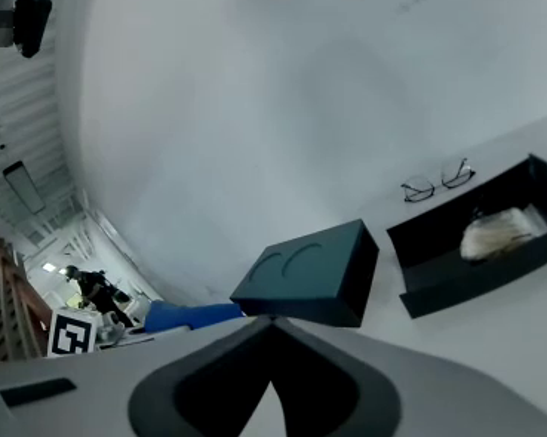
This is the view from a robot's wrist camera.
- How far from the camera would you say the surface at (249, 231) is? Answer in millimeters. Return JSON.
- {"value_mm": 941}
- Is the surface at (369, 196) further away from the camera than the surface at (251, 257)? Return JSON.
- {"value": false}
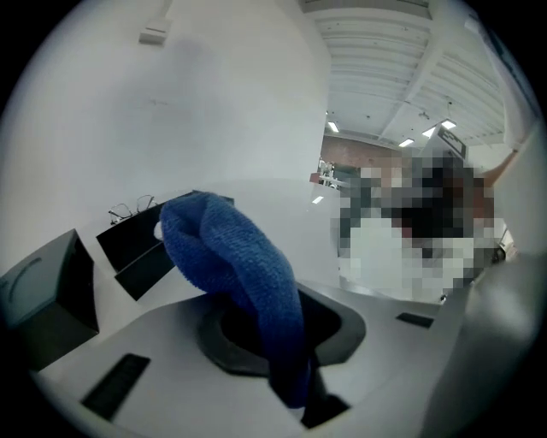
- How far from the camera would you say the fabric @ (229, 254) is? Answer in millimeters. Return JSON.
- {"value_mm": 61}
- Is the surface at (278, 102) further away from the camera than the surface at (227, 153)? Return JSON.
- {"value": true}
